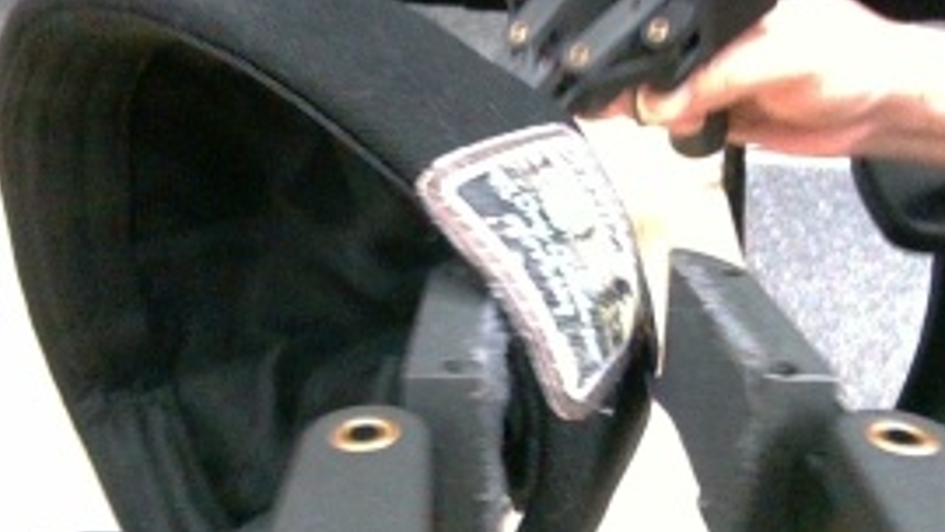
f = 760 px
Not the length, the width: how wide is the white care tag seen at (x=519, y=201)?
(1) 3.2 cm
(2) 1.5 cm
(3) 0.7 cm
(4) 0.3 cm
1
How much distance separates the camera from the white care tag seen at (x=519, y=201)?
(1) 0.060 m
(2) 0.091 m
2
